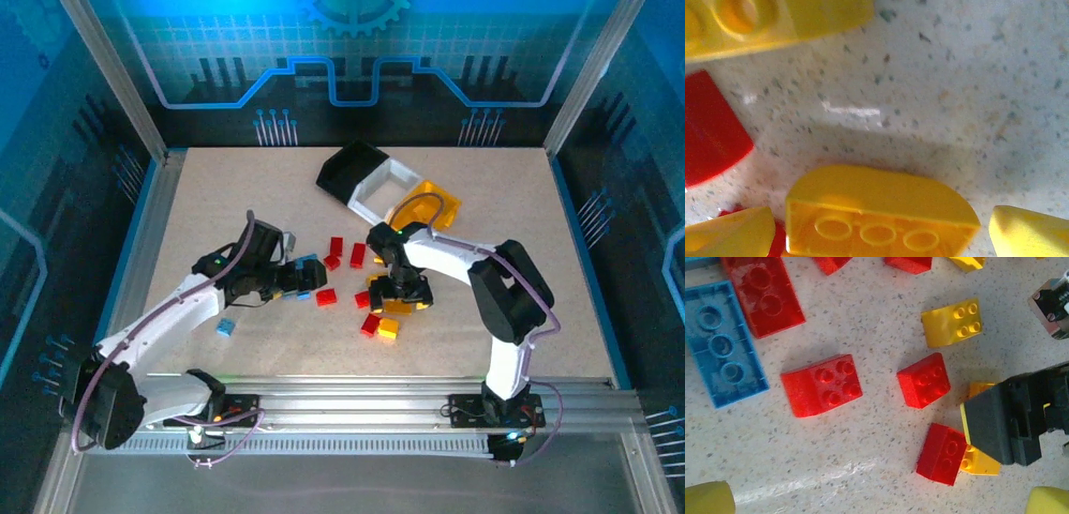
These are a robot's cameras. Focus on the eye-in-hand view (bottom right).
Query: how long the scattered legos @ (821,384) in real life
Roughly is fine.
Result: roughly 50 millimetres
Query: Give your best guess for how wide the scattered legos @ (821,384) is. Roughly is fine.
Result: roughly 32 millimetres
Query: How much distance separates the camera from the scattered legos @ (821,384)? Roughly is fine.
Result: roughly 197 millimetres
